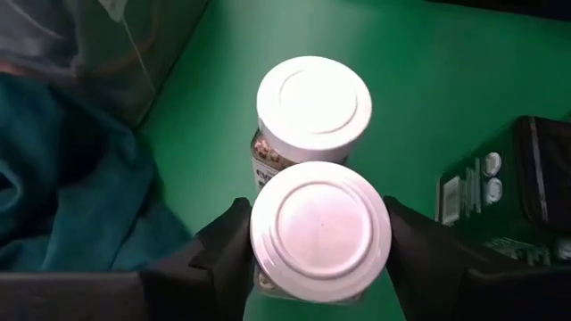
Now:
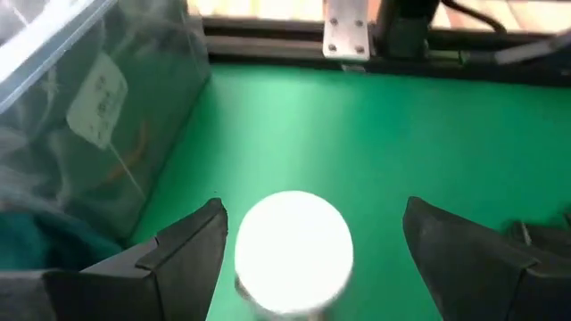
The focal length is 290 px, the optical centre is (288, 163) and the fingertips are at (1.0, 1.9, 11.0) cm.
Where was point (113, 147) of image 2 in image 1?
[126, 25]
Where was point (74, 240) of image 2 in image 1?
[86, 118]
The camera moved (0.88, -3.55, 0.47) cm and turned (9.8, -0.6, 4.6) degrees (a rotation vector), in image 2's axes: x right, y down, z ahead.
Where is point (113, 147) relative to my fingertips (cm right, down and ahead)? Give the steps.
Same point in image 1: (126, 25)
Lens distortion: small
Corrected for the turn = (126, 25) rotated by (-9.8, 0.6, -4.6) degrees = (131, 94)
Shift in y = 94 - 147 = -53 px
Pixels from centre = 94 - 163 = -69 px
Depth = (focal length * move down - pixels from centre * move ahead) / shift = (290 * (-3.55) - (-69) * 0.47) / (-53) = (-1029.5 - (-32.43)) / (-53) = -997.07 / (-53) = 18.8 cm
Right of the camera = (x - centre x) * depth / focal length = (113 - 288) * 18.8 / 290 = -11.3 cm
Down from the camera = (y - centre y) * depth / focal length = (147 - 163) * 18.8 / 290 = -1.0 cm
Offset = (right, down, depth) - fingertips = (-11.3, -1.0, 18.8) - (1.0, 1.9, 11.0) = (-12.3, -2.9, 7.8) cm
Would closing now pinch that exact spot? no
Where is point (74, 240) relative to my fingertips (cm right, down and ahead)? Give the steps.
Same point in image 1: (86, 118)
Lens distortion: small
Corrected for the turn = (86, 118) rotated by (-9.8, 0.6, -4.6) degrees = (91, 184)
Shift in y = 184 - 240 = -56 px
Pixels from centre = 184 - 163 = 21 px
Depth = (focal length * move down - pixels from centre * move ahead) / shift = (290 * (-3.55) - 21 * 0.47) / (-56) = (-1029.5 - 9.87) / (-56) = -1039.37 / (-56) = 18.6 cm
Right of the camera: about -13.9 cm
Down from the camera: about 5.0 cm
Offset = (right, down, depth) - fingertips = (-13.9, 5.0, 18.6) - (1.0, 1.9, 11.0) = (-14.9, 3.1, 7.6) cm
Would closing now pinch that exact spot? no
